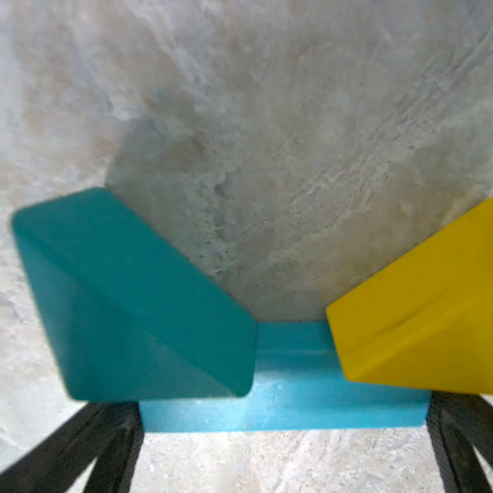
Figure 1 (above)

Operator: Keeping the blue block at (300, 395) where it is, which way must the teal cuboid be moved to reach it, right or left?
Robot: right
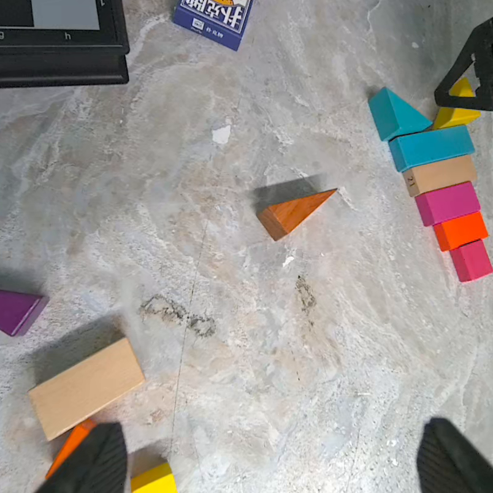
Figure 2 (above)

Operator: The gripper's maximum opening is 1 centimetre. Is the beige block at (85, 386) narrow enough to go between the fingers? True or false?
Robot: false
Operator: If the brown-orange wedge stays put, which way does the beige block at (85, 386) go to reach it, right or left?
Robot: right
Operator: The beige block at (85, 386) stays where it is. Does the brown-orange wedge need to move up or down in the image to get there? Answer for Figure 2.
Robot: down
